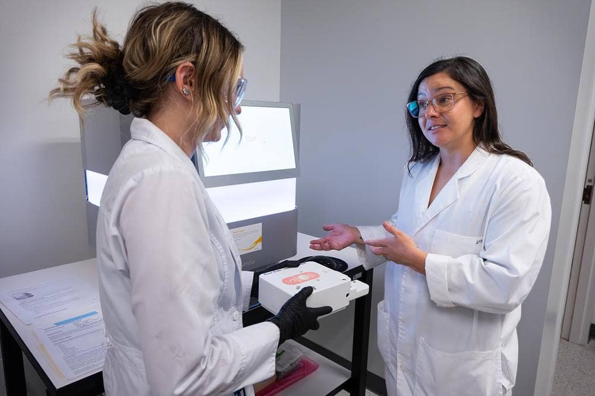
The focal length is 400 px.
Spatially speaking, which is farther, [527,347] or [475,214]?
[527,347]

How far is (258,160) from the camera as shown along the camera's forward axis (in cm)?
130

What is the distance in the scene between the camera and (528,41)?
1435mm

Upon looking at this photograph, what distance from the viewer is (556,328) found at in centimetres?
154

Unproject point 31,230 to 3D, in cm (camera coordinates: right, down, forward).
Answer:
(-102, 13, 152)

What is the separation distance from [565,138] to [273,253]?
1.12m

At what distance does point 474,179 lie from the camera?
1.14 meters

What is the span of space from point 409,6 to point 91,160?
56.0 inches

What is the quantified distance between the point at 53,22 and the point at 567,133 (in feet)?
6.26

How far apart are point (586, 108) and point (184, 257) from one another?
1457 mm

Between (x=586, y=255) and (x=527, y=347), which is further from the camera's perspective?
(x=586, y=255)

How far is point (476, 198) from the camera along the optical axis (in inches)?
44.1

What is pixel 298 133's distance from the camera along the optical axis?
1.43 meters

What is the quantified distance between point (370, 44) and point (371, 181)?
65 centimetres

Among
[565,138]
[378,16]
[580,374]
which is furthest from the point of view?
[580,374]

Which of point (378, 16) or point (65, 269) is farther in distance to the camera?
point (378, 16)

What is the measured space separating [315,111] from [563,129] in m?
1.14

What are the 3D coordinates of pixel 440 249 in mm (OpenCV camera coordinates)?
(416, 150, 1149)

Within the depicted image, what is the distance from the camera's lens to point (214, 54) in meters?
0.69

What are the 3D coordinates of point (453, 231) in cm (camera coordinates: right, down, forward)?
(45, 10, 114)

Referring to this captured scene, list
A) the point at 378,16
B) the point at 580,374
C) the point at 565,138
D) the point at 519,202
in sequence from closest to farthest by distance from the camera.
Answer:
the point at 519,202 → the point at 565,138 → the point at 378,16 → the point at 580,374

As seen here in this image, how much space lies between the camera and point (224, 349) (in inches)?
27.8

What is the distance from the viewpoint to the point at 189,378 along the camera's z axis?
631 millimetres
